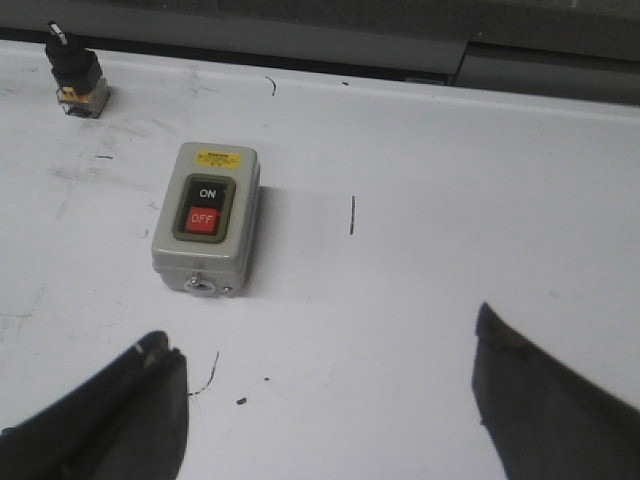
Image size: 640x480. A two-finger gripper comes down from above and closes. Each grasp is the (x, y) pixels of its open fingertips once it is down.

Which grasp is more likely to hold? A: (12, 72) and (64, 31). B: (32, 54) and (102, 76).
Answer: B

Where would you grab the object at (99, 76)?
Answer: [[49, 84], [95, 40]]

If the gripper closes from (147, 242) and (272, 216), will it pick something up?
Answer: Yes

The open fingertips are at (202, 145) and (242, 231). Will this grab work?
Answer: No

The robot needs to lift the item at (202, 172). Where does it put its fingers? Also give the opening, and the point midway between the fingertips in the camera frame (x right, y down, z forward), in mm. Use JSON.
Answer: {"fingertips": [[156, 217], [269, 228]], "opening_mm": 80, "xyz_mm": [-74, -4, 348]}

